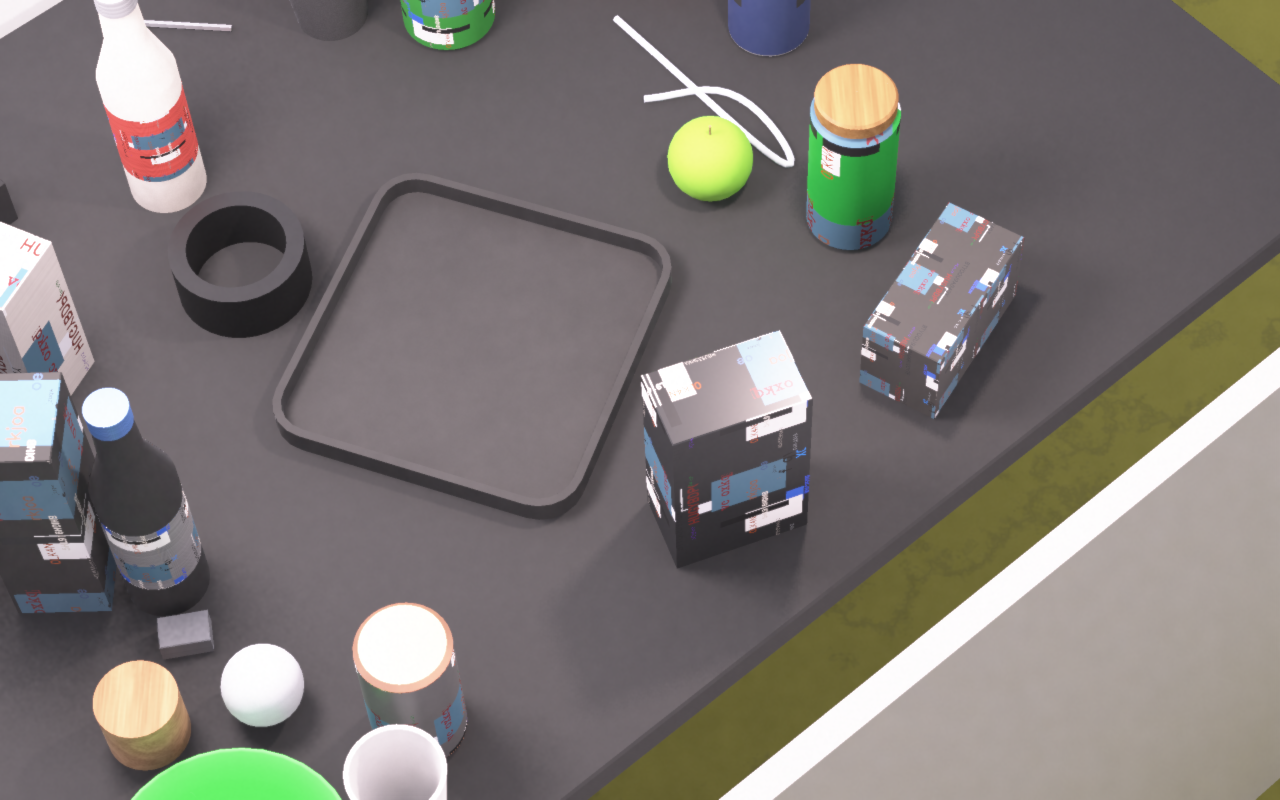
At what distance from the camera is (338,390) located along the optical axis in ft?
6.636

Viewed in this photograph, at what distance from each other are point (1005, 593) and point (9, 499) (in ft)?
2.168

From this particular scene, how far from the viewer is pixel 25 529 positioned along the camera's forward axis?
183.1 centimetres

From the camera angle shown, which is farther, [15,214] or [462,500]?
[15,214]

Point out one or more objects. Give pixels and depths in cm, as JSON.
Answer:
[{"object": "cylinder", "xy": [142, 715], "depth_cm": 182.9}, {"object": "ball", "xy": [262, 685], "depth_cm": 183.7}]

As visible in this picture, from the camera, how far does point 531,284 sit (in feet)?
6.788

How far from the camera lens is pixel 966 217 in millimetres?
2001

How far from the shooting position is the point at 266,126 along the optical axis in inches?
85.14

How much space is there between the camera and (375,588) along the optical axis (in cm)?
193.5

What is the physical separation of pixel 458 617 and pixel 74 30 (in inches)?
25.25

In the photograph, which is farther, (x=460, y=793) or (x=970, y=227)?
(x=970, y=227)

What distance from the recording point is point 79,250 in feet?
6.897

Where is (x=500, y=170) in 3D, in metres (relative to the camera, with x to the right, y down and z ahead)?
(-0.110, -0.180, 2.132)

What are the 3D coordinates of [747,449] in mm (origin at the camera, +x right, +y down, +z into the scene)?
(73, 33, 1833)

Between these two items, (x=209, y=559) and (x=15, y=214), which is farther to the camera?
(x=15, y=214)

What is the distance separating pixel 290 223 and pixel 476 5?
0.825ft

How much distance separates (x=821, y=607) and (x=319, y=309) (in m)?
0.442

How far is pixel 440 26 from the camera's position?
2.167m
